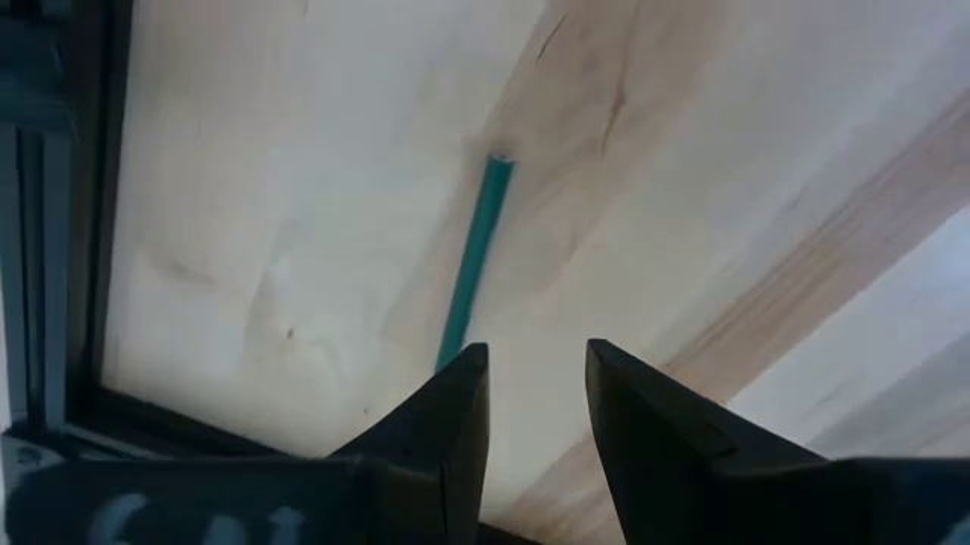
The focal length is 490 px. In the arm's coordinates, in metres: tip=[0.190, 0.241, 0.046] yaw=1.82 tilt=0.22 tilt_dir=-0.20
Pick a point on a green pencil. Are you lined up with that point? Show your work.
Green pencil: pixel (473, 259)
Spot straight below the gripper: (539, 246)
Gap right in the picture ≈ -0.021 m
Gap up in the picture ≈ -0.005 m
Picture right, in the arm's axes = (cos(yaw), sin(yaw)) = (cos(1.82), sin(1.82)) = (-0.247, 0.969)
Picture up, in the arm's axes = (-sin(yaw), cos(yaw)) = (-0.969, -0.247)
Move = gap right · picture right + gap up · picture up = -0.021 · (-0.247, 0.969) + (-0.005) · (-0.969, -0.247) = (0.010, -0.019) m
Target = tip + move = (0.190, 0.241) + (0.010, -0.019) = (0.200, 0.222) m
Length of the move = √(0.010² + (-0.019)²) = 0.021 m
Lined up (within 0.02 m)? 0.021 ≥ 0.02, so no
